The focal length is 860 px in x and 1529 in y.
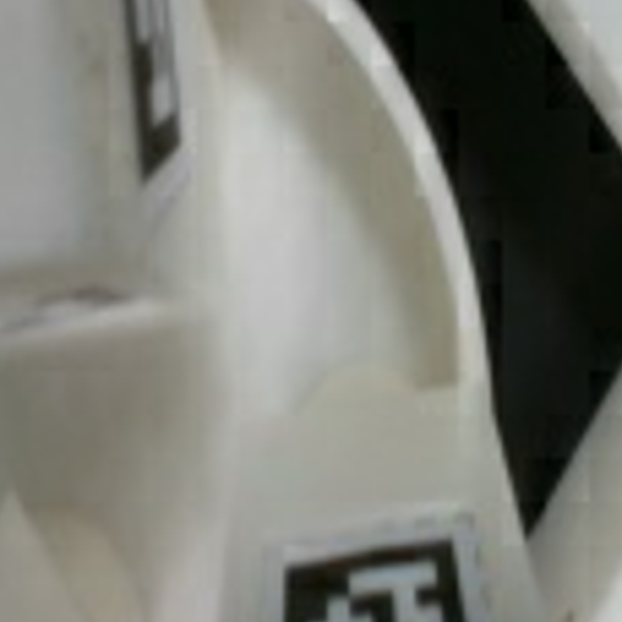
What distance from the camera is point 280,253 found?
148mm

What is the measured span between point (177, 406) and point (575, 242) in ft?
0.24

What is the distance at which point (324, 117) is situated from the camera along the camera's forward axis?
0.476 ft

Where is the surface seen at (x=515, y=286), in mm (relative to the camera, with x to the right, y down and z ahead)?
(37, -2, 154)

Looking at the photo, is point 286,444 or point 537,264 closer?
point 286,444

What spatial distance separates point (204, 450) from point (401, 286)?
3.9cm

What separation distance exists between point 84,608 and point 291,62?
0.214ft

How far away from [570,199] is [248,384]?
2.36 inches

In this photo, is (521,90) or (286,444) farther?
(521,90)

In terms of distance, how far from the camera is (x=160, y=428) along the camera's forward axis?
0.15 meters

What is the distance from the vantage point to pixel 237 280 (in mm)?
149

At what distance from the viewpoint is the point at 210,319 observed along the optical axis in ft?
0.49

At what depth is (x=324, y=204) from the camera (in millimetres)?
147

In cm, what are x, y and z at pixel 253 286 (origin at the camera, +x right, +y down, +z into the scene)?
(-1.0, -0.2, 14.9)

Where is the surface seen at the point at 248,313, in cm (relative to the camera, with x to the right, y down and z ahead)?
(-1.1, 0.0, 15.0)

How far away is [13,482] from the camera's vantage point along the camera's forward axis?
6.16 inches

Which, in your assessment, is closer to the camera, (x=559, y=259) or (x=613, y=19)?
(x=613, y=19)

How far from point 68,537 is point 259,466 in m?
0.07

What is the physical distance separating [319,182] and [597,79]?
0.151 ft

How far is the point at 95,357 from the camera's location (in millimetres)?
153

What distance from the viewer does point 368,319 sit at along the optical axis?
0.15m
